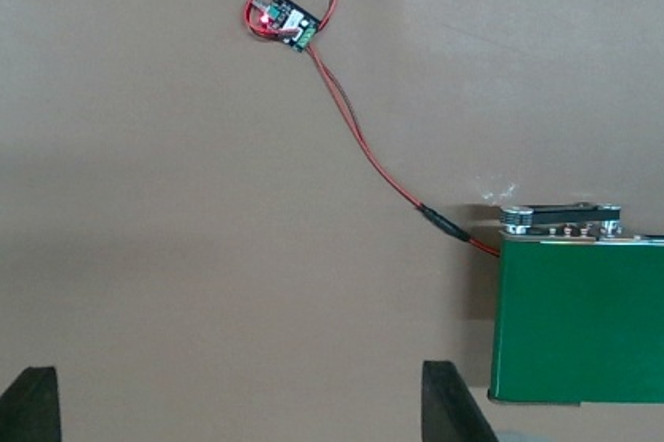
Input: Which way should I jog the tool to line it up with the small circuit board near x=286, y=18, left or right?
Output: right
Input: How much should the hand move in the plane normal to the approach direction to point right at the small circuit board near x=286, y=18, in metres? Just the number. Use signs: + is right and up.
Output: [0.013, 0.144]
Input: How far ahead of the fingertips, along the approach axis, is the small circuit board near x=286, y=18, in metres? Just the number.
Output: 0.422
